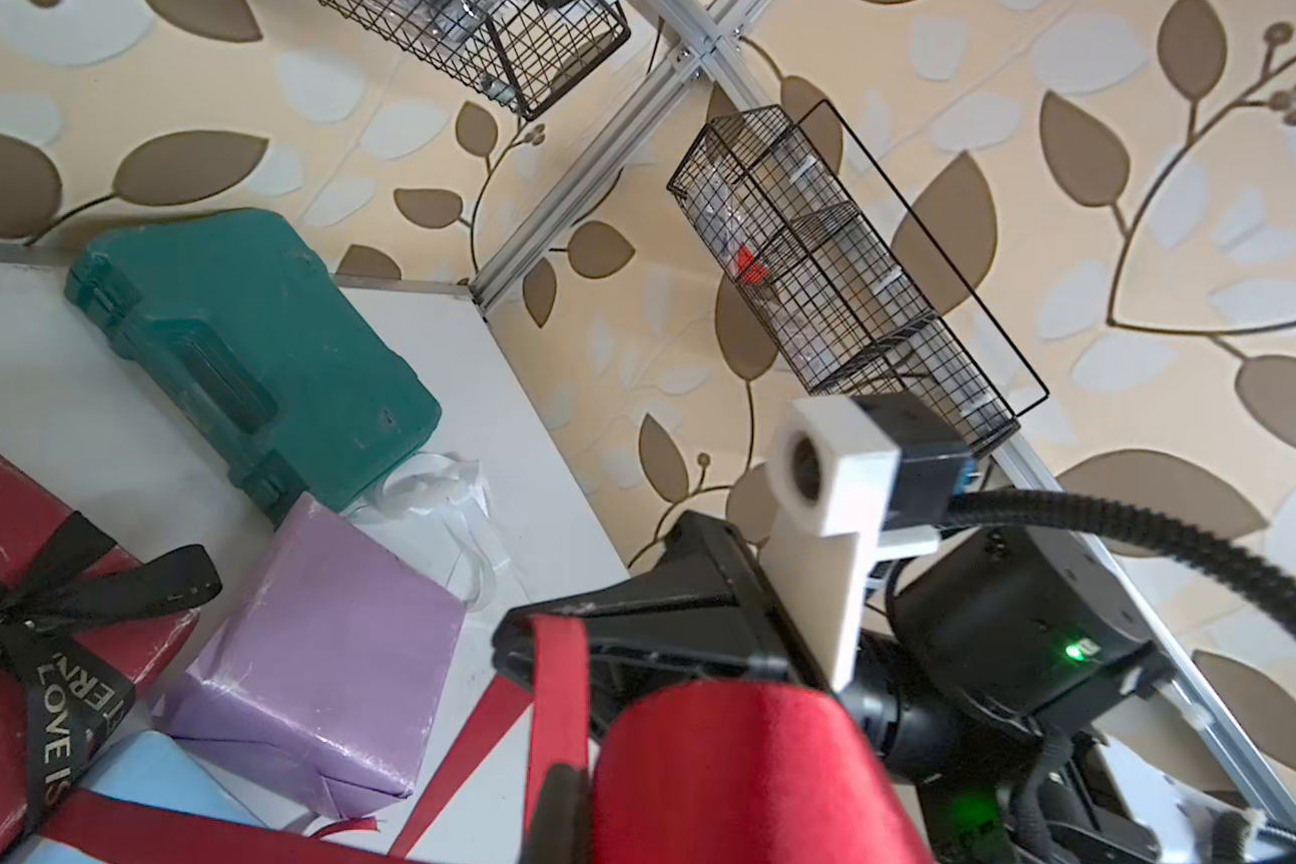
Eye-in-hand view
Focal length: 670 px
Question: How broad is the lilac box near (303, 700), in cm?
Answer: 13.2 centimeters

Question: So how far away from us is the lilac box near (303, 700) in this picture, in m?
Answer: 0.373 meters

